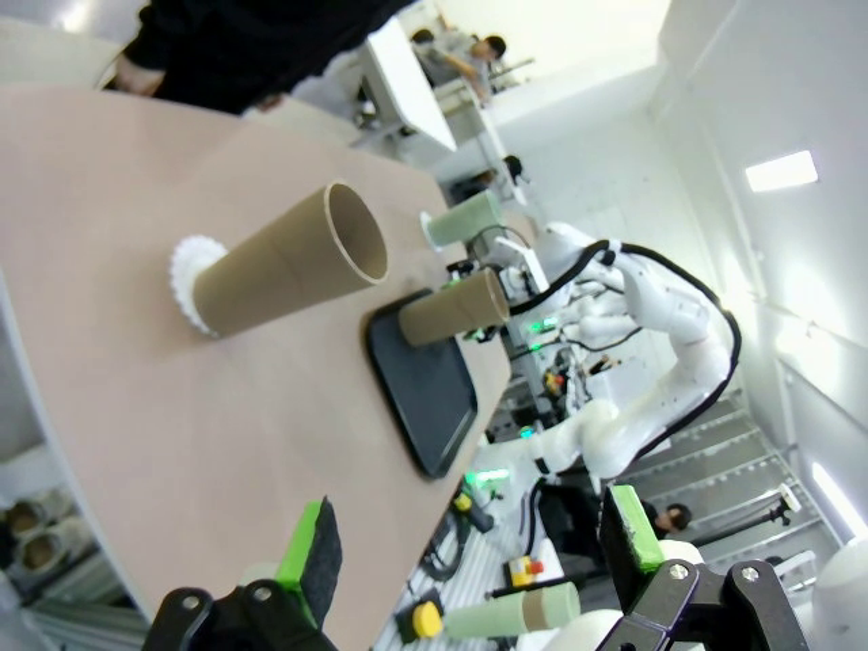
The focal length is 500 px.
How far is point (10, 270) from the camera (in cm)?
23.6
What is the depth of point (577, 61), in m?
3.711
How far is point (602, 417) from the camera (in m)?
1.103
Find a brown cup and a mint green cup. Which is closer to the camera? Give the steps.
Brown cup: at (320, 251), depth: about 33.7 cm
Mint green cup: at (478, 213), depth: about 101.5 cm
Comparison: 33.7 < 101.5
Closer to the camera: brown cup
